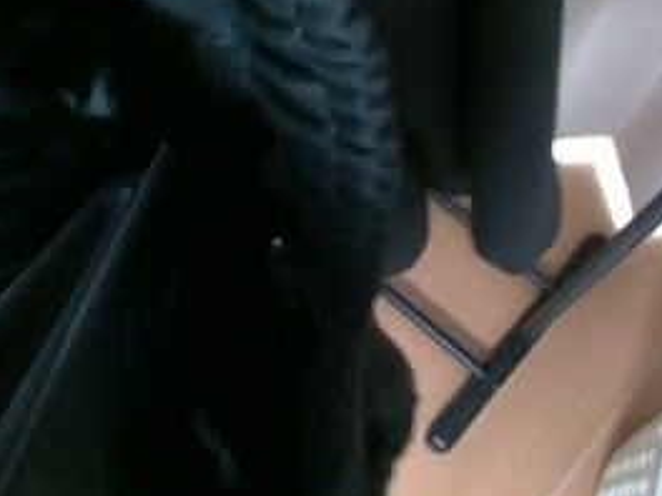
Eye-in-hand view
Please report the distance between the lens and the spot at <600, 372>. About 45.8 inches.
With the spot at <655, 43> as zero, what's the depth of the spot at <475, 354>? About 8.5 inches.
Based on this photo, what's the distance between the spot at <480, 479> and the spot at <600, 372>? About 9.3 inches.
